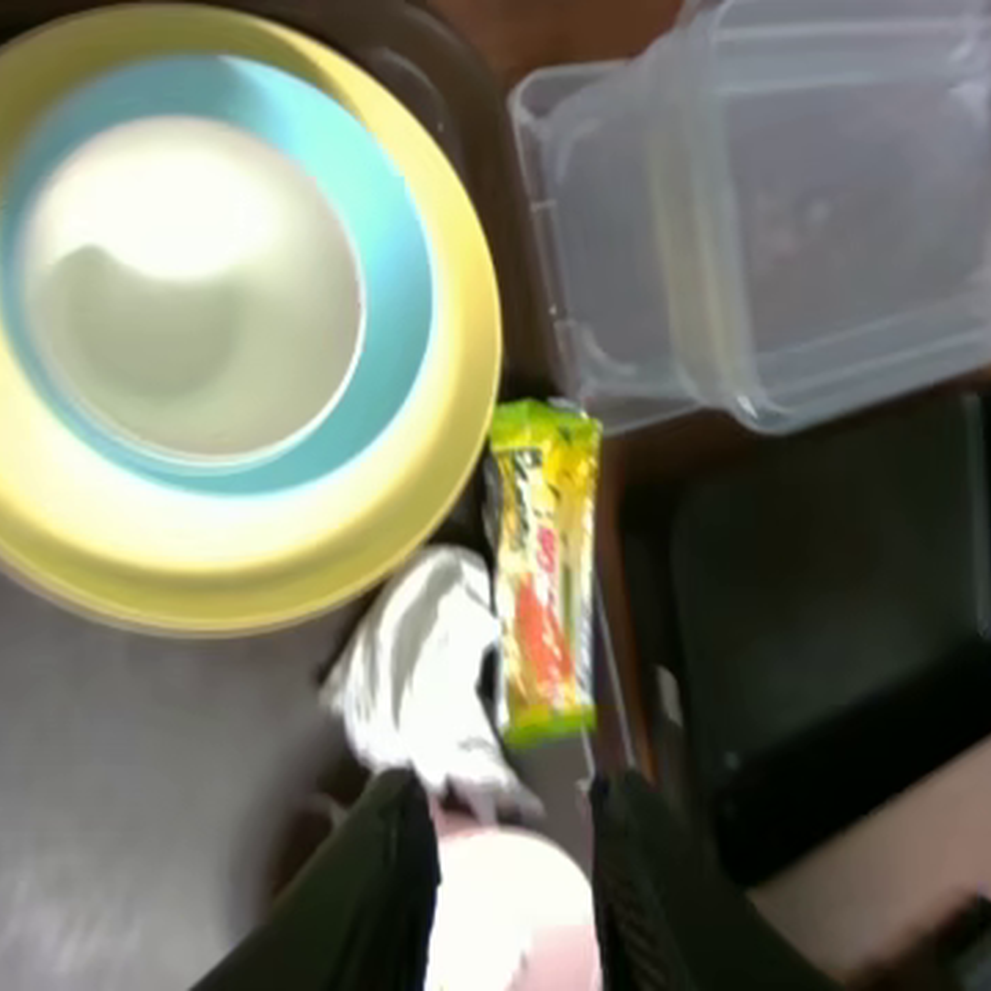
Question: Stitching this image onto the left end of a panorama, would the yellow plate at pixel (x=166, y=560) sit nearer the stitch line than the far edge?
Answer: No.

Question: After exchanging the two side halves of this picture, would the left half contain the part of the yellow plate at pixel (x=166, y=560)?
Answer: No.

